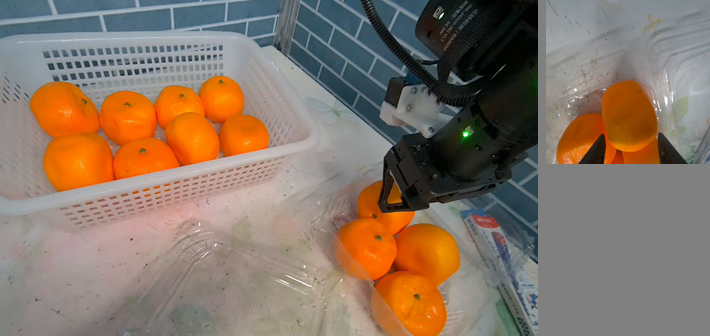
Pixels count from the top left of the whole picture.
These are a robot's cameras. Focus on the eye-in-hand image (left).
In camera coordinates, the pencil box at pixel <514, 279> has a depth of 379 mm.
The vector from point <21, 240> to point <172, 153> has a length of 186 mm.
A straight line from point <333, 285> to the pencil box at pixel <514, 279> would be 284 mm long.
Measured point to point, point <325, 230> and point <155, 10> are 472 mm apart.
Relative to the camera, point <376, 235> sits at a depth of 314 mm.
Along the camera's viewing axis, point <155, 10> is 511 mm out.
In this image, the depth of point <325, 230> is roughly 379 mm.
